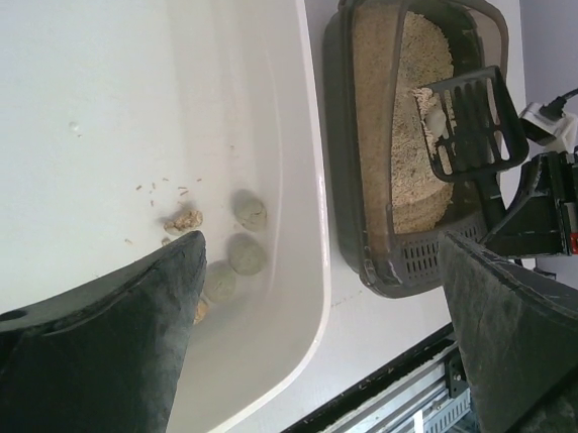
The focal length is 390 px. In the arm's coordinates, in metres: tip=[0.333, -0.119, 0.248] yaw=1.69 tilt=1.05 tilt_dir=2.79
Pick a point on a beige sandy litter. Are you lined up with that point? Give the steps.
Beige sandy litter: pixel (411, 140)
Spot straight below the gripper: (154, 215)
Offset right in the picture: about 0.305 m
Offset up in the picture: about 0.086 m
Picture right, in the arm's axes = (cos(yaw), sin(yaw)) = (cos(1.69), sin(1.69)) = (-0.119, 0.993)
Picture up, in the arm's axes = (-sin(yaw), cos(yaw)) = (-0.993, -0.119)
Move = offset right * picture right + offset up * picture up = 0.305 * (-0.119, 0.993) + 0.086 * (-0.993, -0.119) = (-0.122, 0.293) m
Target = tip + move = (0.333, -0.119) + (-0.122, 0.293) = (0.211, 0.174) m
Distance to move = sqrt((-0.122)^2 + 0.293^2) = 0.317 m
Lined up (within 0.02 m)? 0.317 >= 0.02, so no
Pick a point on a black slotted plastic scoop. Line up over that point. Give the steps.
Black slotted plastic scoop: pixel (473, 125)
Spot straight below the gripper: (154, 215)
Offset right in the picture: about 0.286 m
Offset up in the picture: about 0.090 m
Picture right, in the arm's axes = (cos(yaw), sin(yaw)) = (cos(1.69), sin(1.69)) = (-0.119, 0.993)
Picture up, in the arm's axes = (-sin(yaw), cos(yaw)) = (-0.993, -0.119)
Move = offset right * picture right + offset up * picture up = 0.286 * (-0.119, 0.993) + 0.090 * (-0.993, -0.119) = (-0.123, 0.273) m
Target = tip + move = (0.333, -0.119) + (-0.123, 0.273) = (0.210, 0.154) m
Distance to move = sqrt((-0.123)^2 + 0.273^2) = 0.299 m
Lined up before the move (within 0.02 m)? 0.299 >= 0.02, so no
